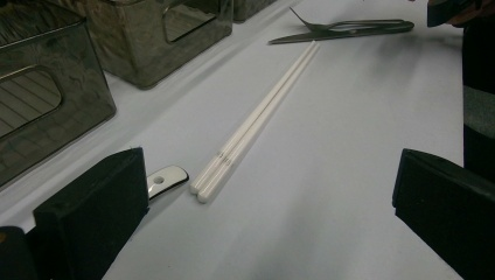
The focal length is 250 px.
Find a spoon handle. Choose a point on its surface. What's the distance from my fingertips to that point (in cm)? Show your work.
Where the fingertips would meet: at (270, 155), depth ≈ 11.2 cm
Spoon handle: at (166, 180), depth ≈ 16.7 cm
Forward = object depth - fingertip depth = 16.7 - 11.2 = 5.5 cm
Right of the fingertips ≈ -6.4 cm
Down from the fingertips ≈ 2.0 cm
Distance = √(forward² + right² + down²) = √(5.5² + (-6.4)² + 2.0²) = 8.7 cm
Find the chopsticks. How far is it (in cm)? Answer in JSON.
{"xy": [257, 119], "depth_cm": 21.5}
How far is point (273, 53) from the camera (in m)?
0.290
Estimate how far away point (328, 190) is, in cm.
17.2
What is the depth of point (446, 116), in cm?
23.5
